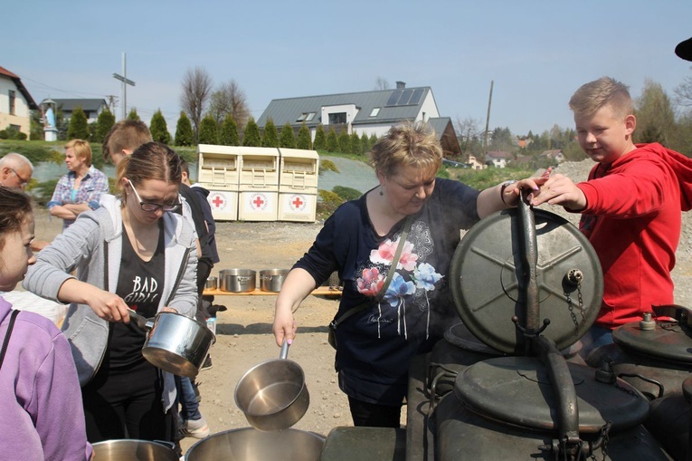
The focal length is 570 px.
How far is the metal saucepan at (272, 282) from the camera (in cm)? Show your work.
Edges: (258, 273), (288, 273)
Actual span ≈ 35.9 cm
Apparent span = 288 - 258 = 30 px
Depth = focal length · actual span / apparent span = 570 · 35.9 / 30 = 682.1 cm
